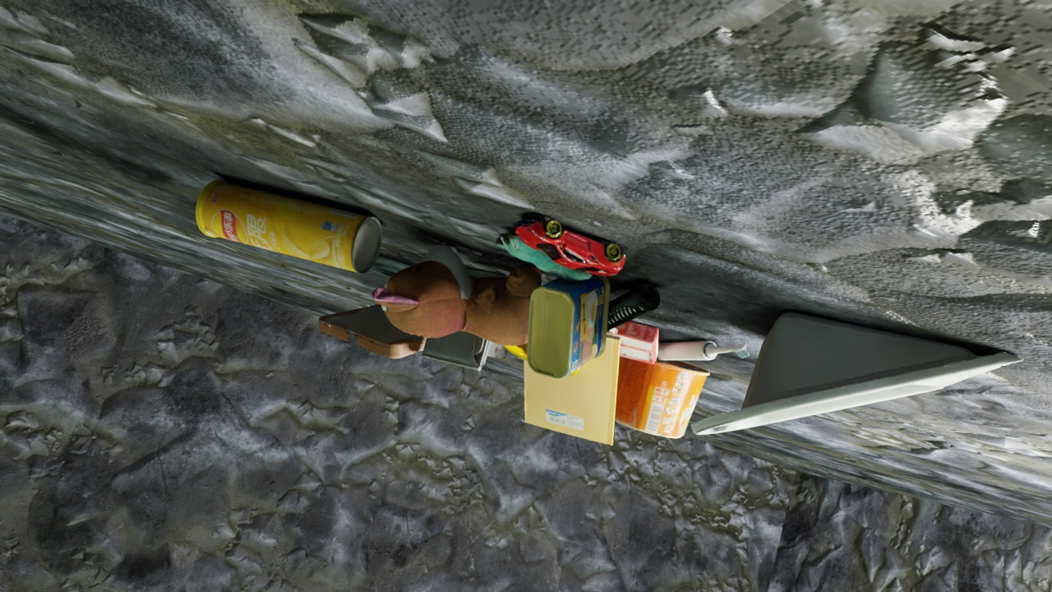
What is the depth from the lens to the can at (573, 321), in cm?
80.0
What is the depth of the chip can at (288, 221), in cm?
89.8
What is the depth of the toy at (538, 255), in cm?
76.1
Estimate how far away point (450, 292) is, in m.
0.832
